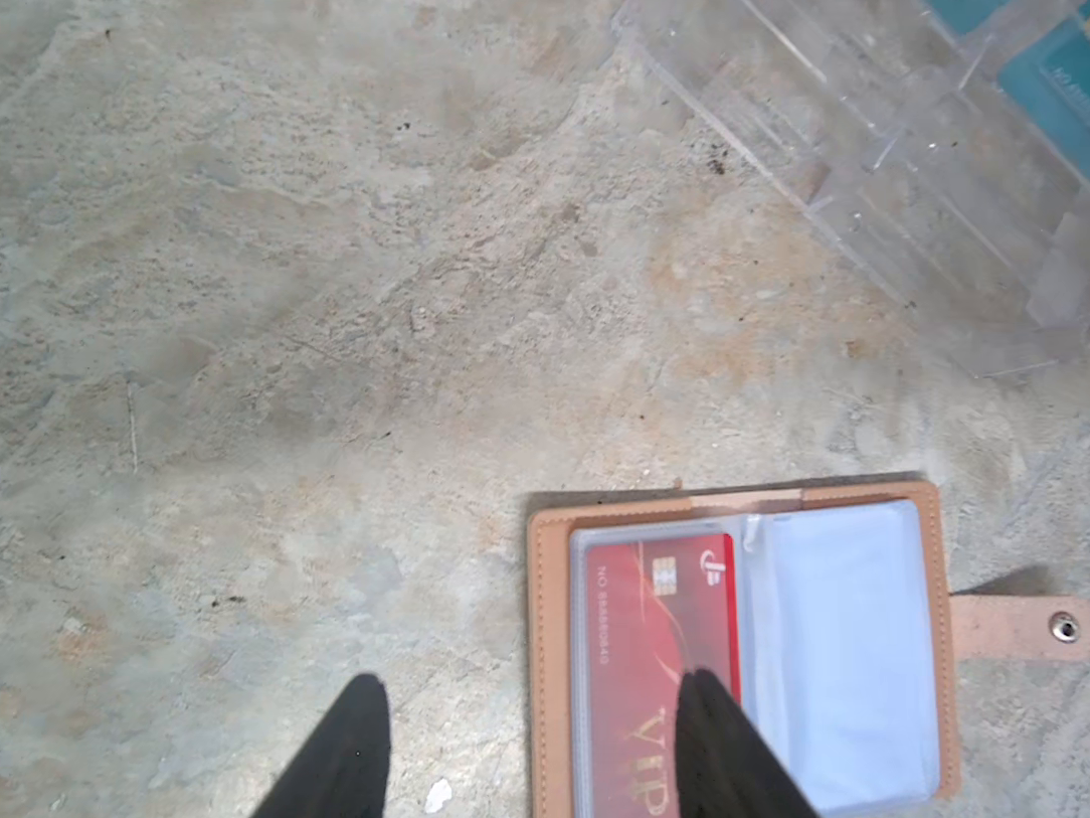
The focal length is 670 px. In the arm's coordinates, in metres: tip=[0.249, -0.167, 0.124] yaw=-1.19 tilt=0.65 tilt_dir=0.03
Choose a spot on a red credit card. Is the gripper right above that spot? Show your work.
Red credit card: at (661, 615)
Where the gripper would land: (427, 551)
Error right in the picture: about 0.079 m
Error up in the picture: about -0.024 m
Picture right, in the arm's axes = (cos(yaw), sin(yaw)) = (cos(-1.19), sin(-1.19)) = (0.372, -0.928)
Picture up, in the arm's axes = (-sin(yaw), cos(yaw)) = (0.928, 0.372)
Move = error right * picture right + error up * picture up = 0.079 * (0.372, -0.928) + (-0.024) * (0.928, 0.372) = (0.007, -0.082) m
Target = tip + move = (0.249, -0.167) + (0.007, -0.082) = (0.256, -0.249) m
Length of the move = sqrt(0.007^2 + (-0.082)^2) = 0.082 m
Lined up (within 0.02 m)? 0.082 >= 0.02, so no
